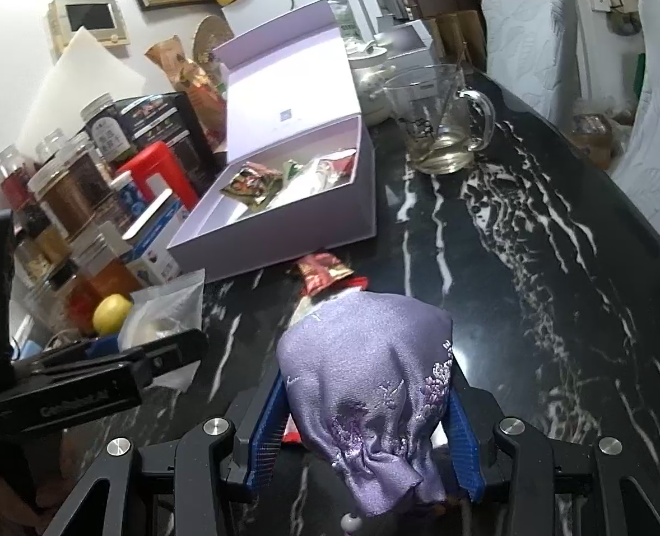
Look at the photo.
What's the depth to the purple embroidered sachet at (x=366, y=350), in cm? ~9.6 cm.
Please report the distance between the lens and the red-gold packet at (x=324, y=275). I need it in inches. ~11.1 in.
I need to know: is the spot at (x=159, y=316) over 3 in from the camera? Yes.
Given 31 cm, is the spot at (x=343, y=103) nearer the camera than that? No.
